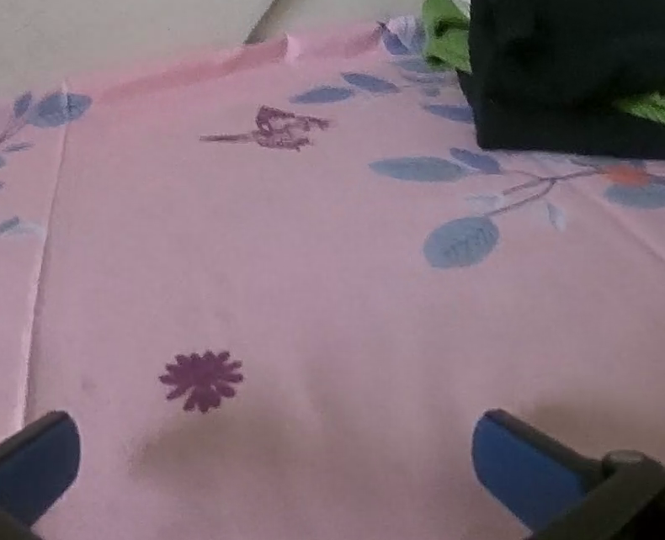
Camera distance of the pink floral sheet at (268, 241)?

24.6 cm.

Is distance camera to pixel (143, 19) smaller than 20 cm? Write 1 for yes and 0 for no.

0

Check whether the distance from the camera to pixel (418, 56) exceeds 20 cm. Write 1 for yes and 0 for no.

1

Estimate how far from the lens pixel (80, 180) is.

30.4 cm.

